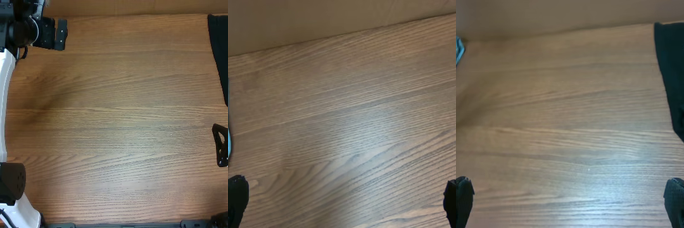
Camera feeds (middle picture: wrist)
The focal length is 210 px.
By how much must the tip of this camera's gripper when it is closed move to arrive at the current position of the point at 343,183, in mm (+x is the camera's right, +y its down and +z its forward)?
(1, 92, 274)

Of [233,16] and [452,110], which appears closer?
[233,16]

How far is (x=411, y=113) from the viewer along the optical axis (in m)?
0.407

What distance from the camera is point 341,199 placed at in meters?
0.363

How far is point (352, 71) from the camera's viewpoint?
0.428 meters

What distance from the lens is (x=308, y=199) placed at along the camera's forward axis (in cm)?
36.1

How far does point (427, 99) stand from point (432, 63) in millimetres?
86

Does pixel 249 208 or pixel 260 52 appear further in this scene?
pixel 260 52

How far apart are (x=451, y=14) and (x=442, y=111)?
24.0 centimetres

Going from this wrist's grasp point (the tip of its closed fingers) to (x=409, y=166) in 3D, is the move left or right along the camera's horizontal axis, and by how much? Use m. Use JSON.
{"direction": "right", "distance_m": 0.124}

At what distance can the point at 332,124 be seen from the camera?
0.397m

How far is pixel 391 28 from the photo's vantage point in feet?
1.498

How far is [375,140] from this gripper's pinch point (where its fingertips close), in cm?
30.3

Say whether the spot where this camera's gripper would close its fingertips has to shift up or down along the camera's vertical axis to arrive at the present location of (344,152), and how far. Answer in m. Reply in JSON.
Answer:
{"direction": "down", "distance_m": 0.039}

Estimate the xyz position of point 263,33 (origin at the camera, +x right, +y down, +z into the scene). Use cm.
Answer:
(-14.5, -14.8, 38.3)

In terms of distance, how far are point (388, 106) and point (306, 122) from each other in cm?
16.2

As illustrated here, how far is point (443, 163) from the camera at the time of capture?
15.06 inches

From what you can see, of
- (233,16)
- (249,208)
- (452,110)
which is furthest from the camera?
(452,110)

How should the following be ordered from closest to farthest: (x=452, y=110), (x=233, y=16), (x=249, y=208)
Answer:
(x=233, y=16) → (x=249, y=208) → (x=452, y=110)

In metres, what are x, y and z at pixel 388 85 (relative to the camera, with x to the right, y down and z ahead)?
(0.096, -0.059, 0.422)

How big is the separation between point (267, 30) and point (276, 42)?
45 mm

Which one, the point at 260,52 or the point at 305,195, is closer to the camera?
the point at 305,195

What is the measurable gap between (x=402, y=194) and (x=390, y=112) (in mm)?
155

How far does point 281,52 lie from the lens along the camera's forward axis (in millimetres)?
434

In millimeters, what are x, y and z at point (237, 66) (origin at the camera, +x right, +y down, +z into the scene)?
(-213, -98, 424)

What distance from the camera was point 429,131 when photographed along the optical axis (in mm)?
398

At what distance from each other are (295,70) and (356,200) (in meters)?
0.279
